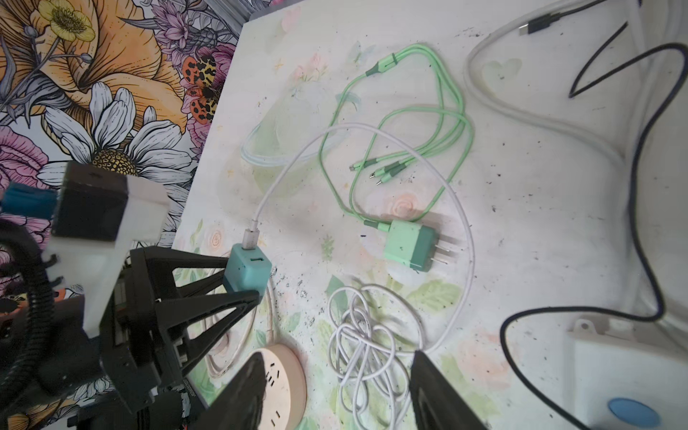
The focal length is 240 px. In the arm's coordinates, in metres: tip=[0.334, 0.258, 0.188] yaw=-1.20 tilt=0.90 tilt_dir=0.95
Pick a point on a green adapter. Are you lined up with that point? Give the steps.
Green adapter: at (412, 239)
Where the gripper would land if lowered straight down: (438, 321)
Offset right in the image ≈ -0.009 m
Offset up in the image ≈ 0.072 m
Image right, in the arm's axes = (cos(yaw), sin(yaw)) = (cos(-1.20), sin(-1.20)) = (0.362, -0.932)
Image up, in the arm's axes = (-sin(yaw), cos(yaw)) = (0.932, 0.362)
Move = offset right * image right + offset up * image up = -0.009 * (0.362, -0.932) + 0.072 * (0.932, 0.362) = (0.064, 0.034) m
New position = tip + move = (0.334, 0.258) + (0.064, 0.034) = (0.398, 0.292) m
Distance to move = sqrt(0.064^2 + 0.034^2) = 0.072 m
Lined up (within 0.02 m)? 0.072 >= 0.02, so no
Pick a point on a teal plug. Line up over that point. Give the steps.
Teal plug: at (249, 266)
Where the gripper would land if lowered straight down: (438, 321)
Offset right in the image ≈ -0.122 m
Offset up in the image ≈ 0.047 m
Image right, in the arm's axes = (cos(yaw), sin(yaw)) = (cos(-1.20), sin(-1.20)) = (0.362, -0.932)
Image up, in the arm's axes = (-sin(yaw), cos(yaw)) = (0.932, 0.362)
Move = offset right * image right + offset up * image up = -0.122 * (0.362, -0.932) + 0.047 * (0.932, 0.362) = (0.000, 0.131) m
New position = tip + move = (0.334, 0.258) + (0.000, 0.131) = (0.334, 0.389) m
Distance to move = sqrt(0.000^2 + 0.131^2) = 0.131 m
Lined up before moving (within 0.02 m)? 0.131 >= 0.02, so no
